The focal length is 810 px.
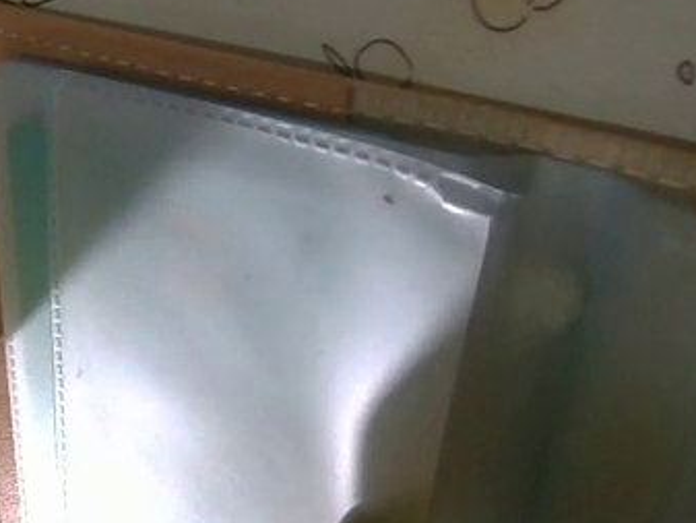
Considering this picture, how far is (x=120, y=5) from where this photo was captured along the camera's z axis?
0.296ft

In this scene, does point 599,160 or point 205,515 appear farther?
point 205,515

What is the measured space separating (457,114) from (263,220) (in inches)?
0.90

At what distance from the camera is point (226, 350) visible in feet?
0.307

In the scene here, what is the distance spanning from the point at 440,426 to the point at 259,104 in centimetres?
3.9

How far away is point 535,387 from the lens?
0.082 metres

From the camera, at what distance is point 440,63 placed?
0.077 m

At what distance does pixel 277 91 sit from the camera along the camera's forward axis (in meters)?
0.085

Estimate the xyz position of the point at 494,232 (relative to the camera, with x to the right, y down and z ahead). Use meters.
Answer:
(0.013, -0.003, 0.075)

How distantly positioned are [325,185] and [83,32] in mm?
37

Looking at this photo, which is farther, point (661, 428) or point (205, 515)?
point (205, 515)

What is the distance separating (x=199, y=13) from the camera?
0.283 ft

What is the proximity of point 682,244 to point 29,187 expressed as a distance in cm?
7.7

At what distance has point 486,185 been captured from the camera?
0.245 ft

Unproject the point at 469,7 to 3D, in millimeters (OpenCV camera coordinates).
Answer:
(11, -23, 74)

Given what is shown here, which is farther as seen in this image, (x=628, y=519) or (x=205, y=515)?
(x=205, y=515)

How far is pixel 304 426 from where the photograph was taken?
0.092 metres

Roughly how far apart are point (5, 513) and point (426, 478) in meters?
0.088

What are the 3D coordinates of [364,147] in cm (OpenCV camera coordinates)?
(0.1, -1.1, 7.9)

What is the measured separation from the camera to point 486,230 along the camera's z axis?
75mm

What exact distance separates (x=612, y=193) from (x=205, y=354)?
0.159ft
